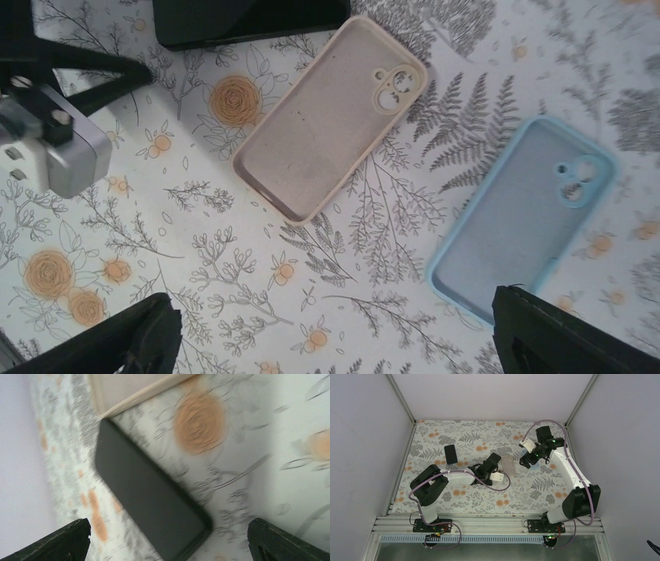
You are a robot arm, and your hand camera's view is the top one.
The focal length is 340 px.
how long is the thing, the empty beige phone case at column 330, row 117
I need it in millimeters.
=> Approximately 153 mm.
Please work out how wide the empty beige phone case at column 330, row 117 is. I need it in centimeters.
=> Approximately 7.8 cm.
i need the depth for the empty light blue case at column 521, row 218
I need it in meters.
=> Approximately 0.248 m.
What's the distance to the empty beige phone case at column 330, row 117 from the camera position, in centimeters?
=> Approximately 25.3 cm.
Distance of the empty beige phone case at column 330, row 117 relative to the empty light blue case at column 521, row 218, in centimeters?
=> Approximately 16.1 cm.
